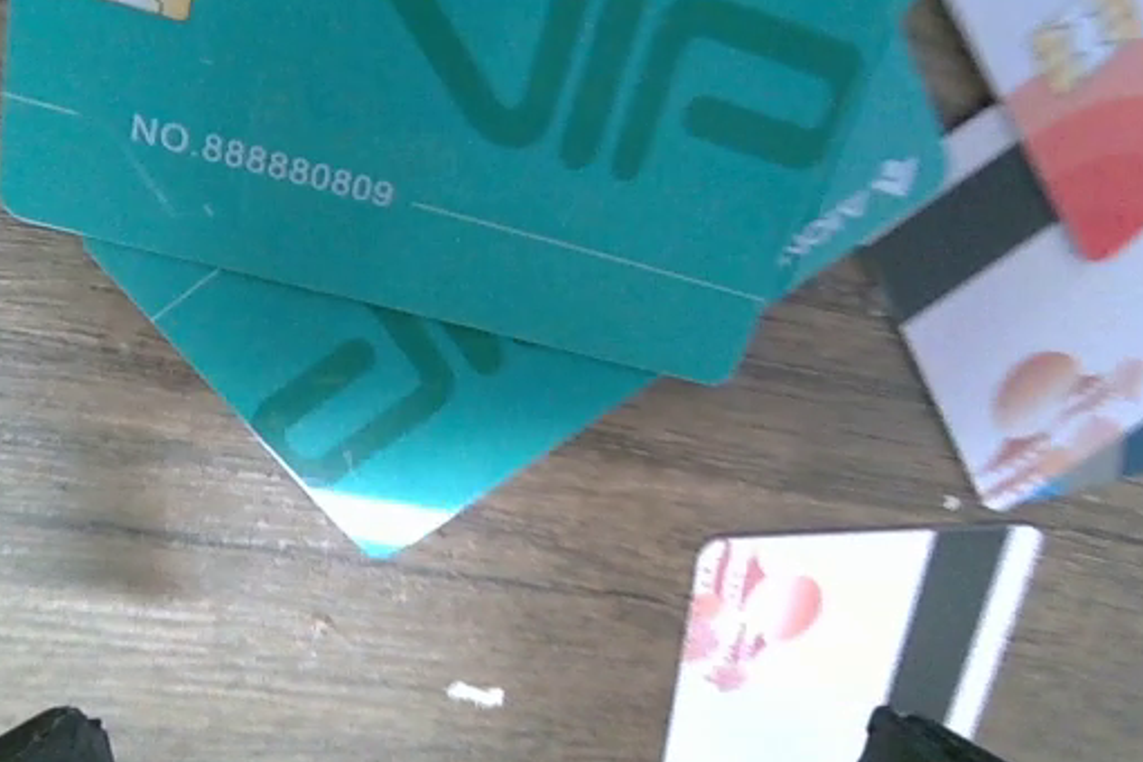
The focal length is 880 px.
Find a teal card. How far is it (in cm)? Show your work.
Pixel: (554, 131)
Endpoints: (3, 146), (839, 146)
Size in the image = 839 − 3 = 836 px
True size ≈ 9.0 cm
Distance from the camera = focal length × true size ÷ size in the image = 880 × 9.0 ÷ 836 = 9.5 cm
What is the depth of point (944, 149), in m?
0.102
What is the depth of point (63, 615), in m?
0.112
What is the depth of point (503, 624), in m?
0.123
